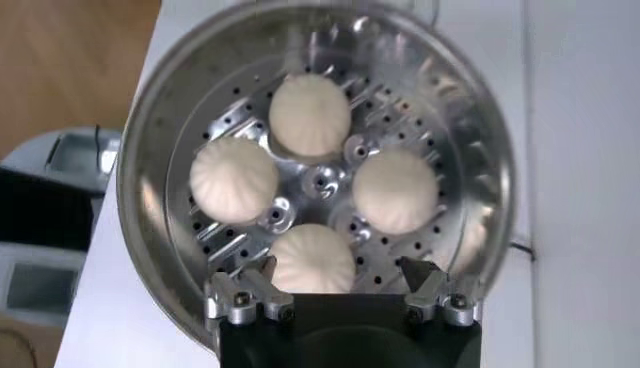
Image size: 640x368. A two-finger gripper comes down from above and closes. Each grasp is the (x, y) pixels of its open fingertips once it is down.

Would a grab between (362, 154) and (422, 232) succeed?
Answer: Yes

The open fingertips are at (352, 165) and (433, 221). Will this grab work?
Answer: Yes

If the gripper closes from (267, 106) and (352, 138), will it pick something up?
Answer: Yes

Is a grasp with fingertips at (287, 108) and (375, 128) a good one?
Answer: No

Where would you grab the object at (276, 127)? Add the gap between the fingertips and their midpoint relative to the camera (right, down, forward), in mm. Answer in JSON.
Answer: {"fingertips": [[262, 117], [356, 125]], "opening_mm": 90, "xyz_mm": [-13, -63, 315]}

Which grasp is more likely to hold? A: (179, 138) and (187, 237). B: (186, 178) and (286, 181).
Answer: B

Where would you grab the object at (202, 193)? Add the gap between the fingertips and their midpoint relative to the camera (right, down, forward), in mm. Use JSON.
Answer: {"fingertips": [[194, 214], [277, 152]], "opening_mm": 90, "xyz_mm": [-77, -4, 293]}

